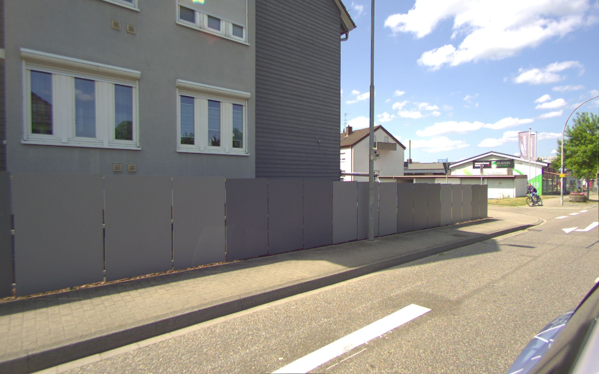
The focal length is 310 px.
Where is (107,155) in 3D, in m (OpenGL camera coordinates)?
(-3.55, 0.51, -5.85)

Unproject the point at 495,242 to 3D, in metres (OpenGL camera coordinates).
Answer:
(5.40, -1.53, -8.36)

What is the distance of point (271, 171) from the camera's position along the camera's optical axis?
31.6 ft

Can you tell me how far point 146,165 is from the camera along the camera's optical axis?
6.28 m

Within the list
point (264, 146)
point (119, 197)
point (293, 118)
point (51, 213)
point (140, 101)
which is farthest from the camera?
point (293, 118)

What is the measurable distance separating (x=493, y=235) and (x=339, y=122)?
6.10m

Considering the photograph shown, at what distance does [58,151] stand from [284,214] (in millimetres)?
4147

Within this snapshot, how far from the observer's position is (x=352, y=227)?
7522 mm

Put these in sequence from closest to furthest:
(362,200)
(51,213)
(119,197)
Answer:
1. (51,213)
2. (119,197)
3. (362,200)

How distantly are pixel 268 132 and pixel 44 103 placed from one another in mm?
5425

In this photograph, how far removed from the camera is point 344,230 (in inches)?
287

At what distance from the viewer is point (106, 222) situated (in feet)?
13.7

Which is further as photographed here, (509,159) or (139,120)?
(509,159)

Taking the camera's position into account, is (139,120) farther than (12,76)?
Yes

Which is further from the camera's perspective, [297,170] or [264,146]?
[297,170]

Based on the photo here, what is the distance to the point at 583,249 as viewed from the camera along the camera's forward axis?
7.41m

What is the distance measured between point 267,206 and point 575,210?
21.6 m

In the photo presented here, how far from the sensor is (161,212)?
4.66m

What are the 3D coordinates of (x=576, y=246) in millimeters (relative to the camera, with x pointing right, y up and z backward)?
(7033, -1527, -7761)

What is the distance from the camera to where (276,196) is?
6.03m

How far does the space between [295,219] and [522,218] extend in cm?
1242

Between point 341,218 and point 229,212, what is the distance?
2.89 metres

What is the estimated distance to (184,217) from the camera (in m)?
4.87
